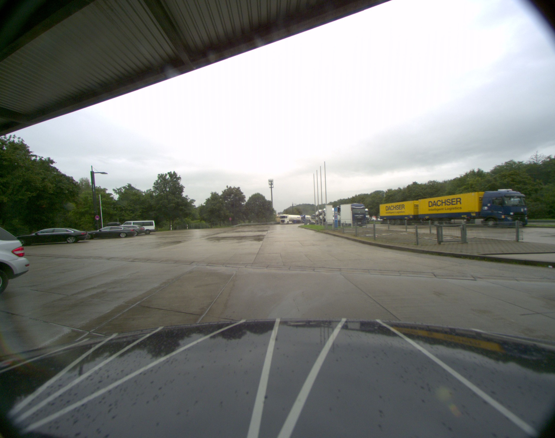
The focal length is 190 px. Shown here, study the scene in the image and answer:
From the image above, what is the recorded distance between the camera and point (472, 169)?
3973 cm

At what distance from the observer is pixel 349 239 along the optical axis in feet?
44.9

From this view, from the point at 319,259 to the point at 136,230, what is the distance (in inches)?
1045

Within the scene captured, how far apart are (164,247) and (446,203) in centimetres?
3200

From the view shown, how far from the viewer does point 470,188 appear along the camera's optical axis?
121ft

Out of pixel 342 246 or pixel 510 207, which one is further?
pixel 510 207

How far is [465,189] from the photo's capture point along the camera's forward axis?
124 feet

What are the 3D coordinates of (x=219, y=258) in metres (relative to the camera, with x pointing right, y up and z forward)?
(-2.60, -1.64, 8.62)

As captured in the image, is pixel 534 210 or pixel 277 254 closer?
pixel 277 254

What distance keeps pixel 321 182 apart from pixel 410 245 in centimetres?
2314

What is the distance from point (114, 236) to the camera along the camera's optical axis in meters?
22.0

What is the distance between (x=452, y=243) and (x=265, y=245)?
968cm

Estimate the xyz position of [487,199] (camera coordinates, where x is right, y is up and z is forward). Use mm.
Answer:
(22384, 2355, 20900)

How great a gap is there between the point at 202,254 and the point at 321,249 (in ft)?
20.1

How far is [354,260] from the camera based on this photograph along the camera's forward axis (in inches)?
295

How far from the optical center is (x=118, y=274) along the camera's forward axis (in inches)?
257

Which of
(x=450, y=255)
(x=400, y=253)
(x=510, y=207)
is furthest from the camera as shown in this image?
(x=510, y=207)

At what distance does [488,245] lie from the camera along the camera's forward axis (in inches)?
344

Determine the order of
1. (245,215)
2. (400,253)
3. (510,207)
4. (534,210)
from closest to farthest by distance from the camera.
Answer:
(400,253) → (510,207) → (534,210) → (245,215)

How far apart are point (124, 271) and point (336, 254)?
8286 mm

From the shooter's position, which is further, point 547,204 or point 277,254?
point 547,204

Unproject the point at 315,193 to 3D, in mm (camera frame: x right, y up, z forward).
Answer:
(6866, 5298, 36581)

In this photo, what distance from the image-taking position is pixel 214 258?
8.73m
